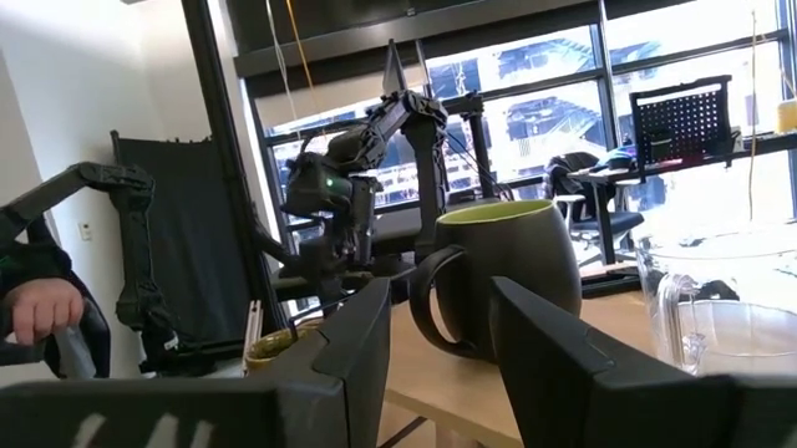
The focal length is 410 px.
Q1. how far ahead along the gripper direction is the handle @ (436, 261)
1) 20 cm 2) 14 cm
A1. 2

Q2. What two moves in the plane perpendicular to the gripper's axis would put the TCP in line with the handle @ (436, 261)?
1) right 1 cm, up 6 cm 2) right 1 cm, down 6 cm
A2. 2

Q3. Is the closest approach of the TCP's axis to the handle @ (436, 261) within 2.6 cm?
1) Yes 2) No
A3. 2

